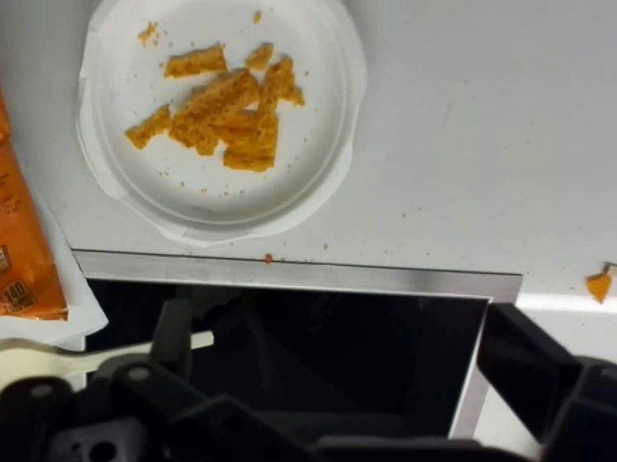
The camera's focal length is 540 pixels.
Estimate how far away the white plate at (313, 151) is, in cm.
27.7
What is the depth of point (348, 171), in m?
0.306
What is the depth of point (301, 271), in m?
0.328
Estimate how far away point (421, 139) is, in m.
0.300
